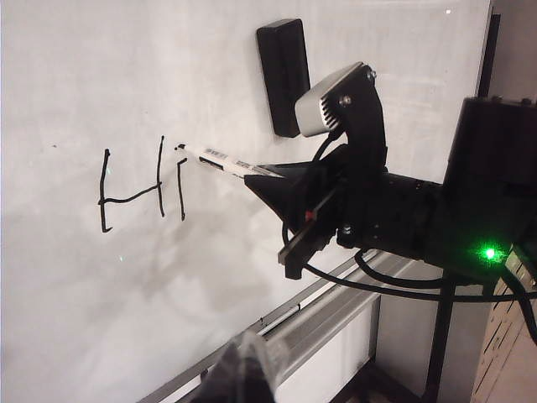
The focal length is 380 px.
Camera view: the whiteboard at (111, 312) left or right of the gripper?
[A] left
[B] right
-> A
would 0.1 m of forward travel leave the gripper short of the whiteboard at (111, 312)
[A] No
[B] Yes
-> B
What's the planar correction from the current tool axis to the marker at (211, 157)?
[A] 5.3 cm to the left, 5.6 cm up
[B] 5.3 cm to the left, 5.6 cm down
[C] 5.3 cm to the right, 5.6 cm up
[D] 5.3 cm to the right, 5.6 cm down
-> B
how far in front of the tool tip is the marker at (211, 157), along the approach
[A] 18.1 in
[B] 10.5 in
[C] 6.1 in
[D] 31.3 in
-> B
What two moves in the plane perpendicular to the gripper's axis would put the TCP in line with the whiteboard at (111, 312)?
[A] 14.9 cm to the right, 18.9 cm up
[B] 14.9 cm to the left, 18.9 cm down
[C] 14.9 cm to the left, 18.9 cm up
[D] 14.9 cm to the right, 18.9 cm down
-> B
